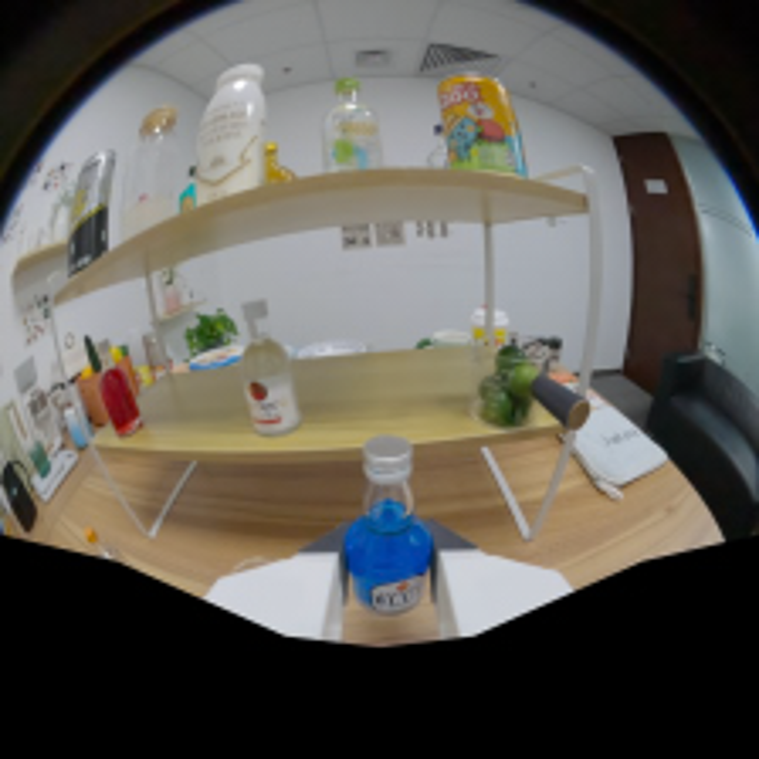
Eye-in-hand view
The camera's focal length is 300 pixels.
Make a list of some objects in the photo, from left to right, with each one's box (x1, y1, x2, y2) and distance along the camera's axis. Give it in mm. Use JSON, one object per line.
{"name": "clear glass bottle", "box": [142, 332, 169, 383], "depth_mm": 594}
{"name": "green potted plant", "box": [186, 308, 237, 356], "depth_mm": 1282}
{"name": "white bottle", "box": [241, 302, 302, 437], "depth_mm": 189}
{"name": "clear glass bottle", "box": [264, 142, 298, 183], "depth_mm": 228}
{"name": "white bottle", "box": [471, 305, 508, 349], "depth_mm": 618}

